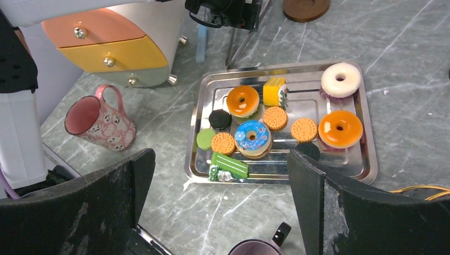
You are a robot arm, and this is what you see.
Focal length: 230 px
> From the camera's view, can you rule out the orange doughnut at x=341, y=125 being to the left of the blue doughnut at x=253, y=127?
Yes
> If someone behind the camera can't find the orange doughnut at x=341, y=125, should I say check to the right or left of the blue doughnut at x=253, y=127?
Right
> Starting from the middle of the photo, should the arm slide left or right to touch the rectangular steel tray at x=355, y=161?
Right
